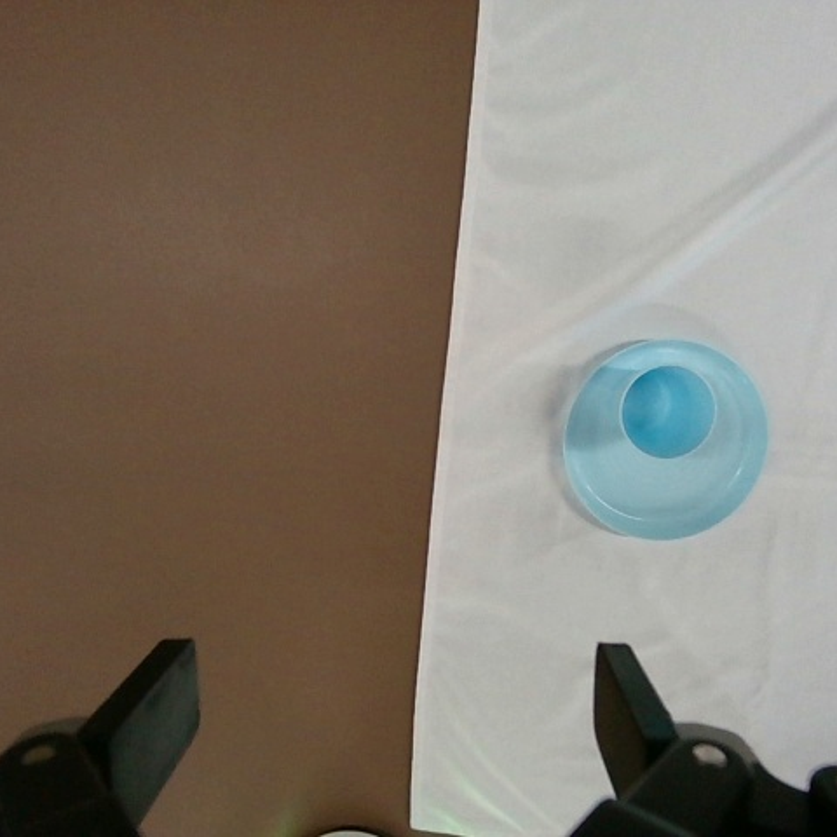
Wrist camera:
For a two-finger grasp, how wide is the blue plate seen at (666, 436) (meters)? My estimate is 0.185 m.
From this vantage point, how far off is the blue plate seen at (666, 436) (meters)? The camera is 0.594 m from the blue plate seen at (666, 436).
